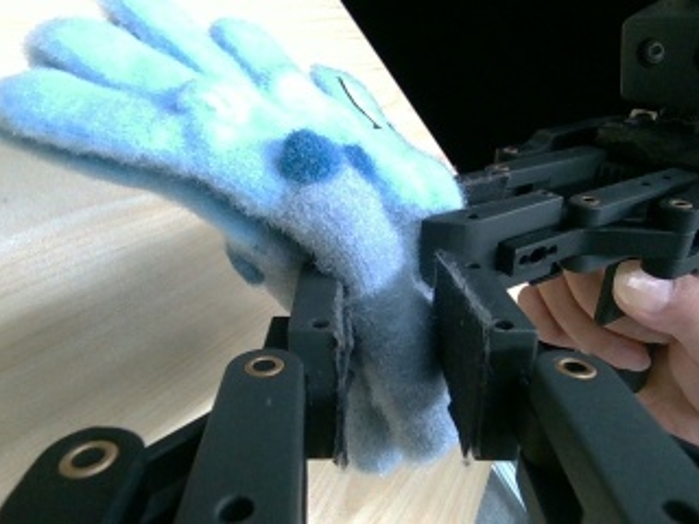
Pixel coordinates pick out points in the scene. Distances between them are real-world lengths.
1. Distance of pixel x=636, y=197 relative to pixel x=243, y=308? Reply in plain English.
The distance of pixel x=243, y=308 from pixel x=636, y=197 is about 15.3 cm.
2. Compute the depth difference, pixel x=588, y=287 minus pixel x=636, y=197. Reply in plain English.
Behind pixel x=636, y=197, at a greater camera distance, sits pixel x=588, y=287, by 5.1 cm.
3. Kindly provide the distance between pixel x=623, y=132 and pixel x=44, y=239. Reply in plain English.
The distance from pixel x=623, y=132 to pixel x=44, y=239 is 21.0 cm.
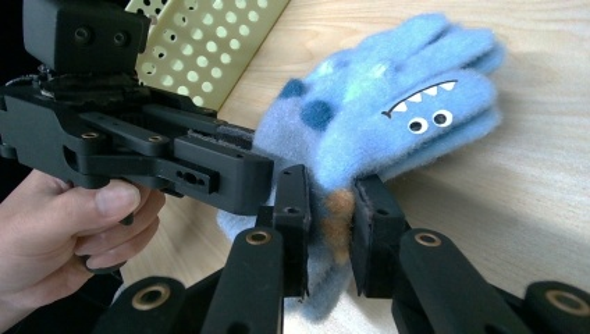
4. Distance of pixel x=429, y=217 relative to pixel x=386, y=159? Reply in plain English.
The distance of pixel x=386, y=159 from pixel x=429, y=217 is about 5.0 cm.
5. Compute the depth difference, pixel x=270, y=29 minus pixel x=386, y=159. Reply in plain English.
Behind pixel x=386, y=159, at a greater camera distance, sits pixel x=270, y=29, by 19.2 cm.
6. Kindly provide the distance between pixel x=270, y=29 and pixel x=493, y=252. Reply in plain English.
The distance from pixel x=270, y=29 to pixel x=493, y=252 is 25.6 cm.
